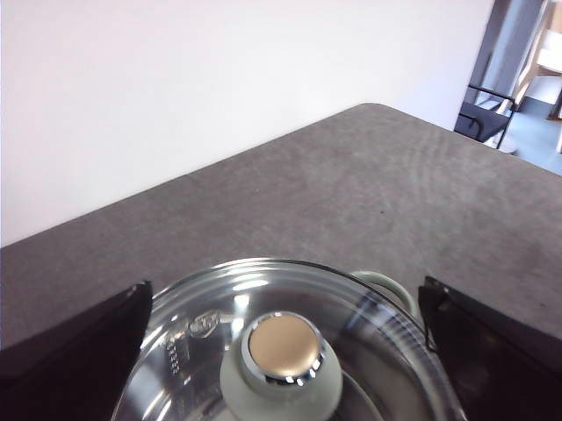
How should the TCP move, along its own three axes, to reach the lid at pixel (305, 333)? Right 1.1 cm, down 8.1 cm, forward 8.3 cm.
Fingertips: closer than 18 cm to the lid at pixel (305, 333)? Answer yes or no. Yes.
